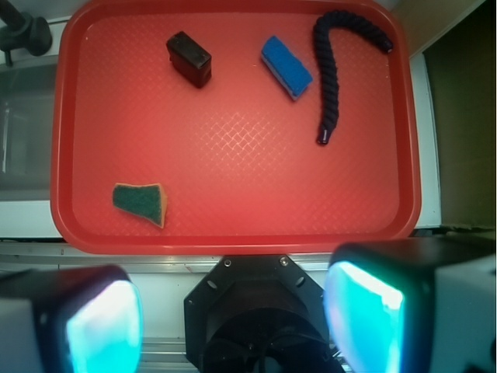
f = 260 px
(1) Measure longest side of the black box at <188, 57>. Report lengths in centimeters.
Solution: 5.6 cm
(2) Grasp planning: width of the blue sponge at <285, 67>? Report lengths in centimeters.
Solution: 3.3 cm
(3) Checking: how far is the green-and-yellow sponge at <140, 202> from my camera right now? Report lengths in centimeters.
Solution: 26.7 cm
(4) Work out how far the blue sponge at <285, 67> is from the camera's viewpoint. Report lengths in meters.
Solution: 0.283 m
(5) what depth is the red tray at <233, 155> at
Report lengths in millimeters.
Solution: 287 mm
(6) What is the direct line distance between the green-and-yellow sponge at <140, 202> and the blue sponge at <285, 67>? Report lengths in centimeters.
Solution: 21.7 cm
